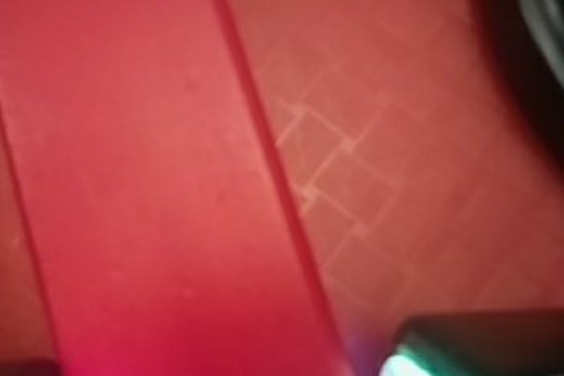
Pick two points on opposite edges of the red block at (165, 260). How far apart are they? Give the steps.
Physical size ≈ 2.8 cm
Endpoints: (44, 293), (298, 224)
Size in pixels = sqrt((298 - 44)^2 + (293 - 224)^2) = 263 px
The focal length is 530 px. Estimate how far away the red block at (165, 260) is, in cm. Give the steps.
Distance from the camera = focal length * physical size / size in pixels = 530 * 2.8 / 263 = 5.6 cm
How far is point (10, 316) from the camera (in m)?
0.068
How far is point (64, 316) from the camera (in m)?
0.056
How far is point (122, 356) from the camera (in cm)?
5.6
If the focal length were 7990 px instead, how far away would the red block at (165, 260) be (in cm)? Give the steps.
Distance from the camera = focal length * physical size / size in pixels = 7990 * 2.8 / 263 = 85.1 cm
